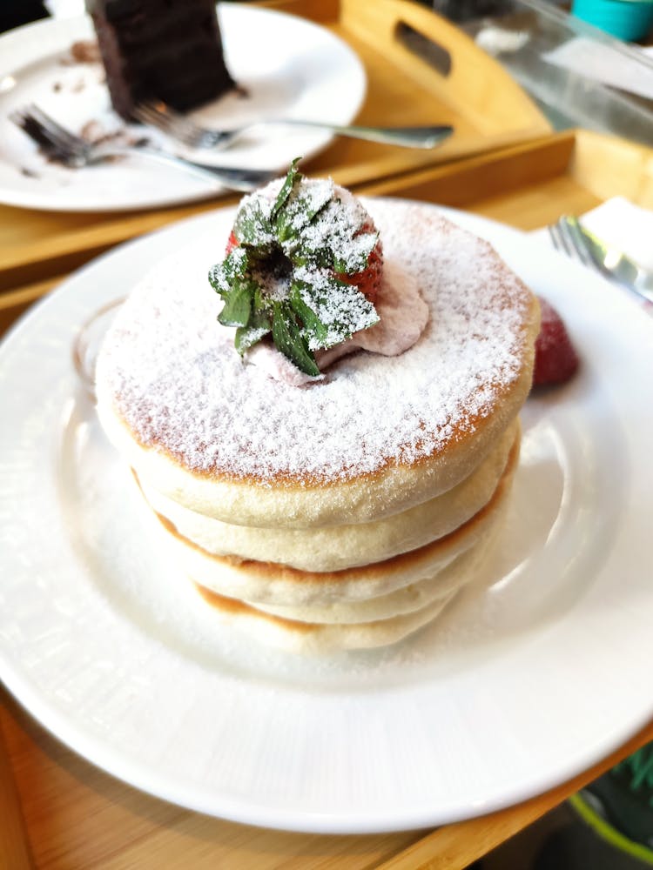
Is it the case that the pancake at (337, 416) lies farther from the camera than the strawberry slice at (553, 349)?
No.

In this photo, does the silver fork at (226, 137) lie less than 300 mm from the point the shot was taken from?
No.

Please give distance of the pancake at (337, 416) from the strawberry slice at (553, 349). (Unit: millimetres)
109 mm.

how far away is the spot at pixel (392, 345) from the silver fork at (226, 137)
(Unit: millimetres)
214 mm.

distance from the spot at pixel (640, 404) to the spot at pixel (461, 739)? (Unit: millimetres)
131 mm.

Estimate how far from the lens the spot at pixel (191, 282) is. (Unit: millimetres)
308 mm.

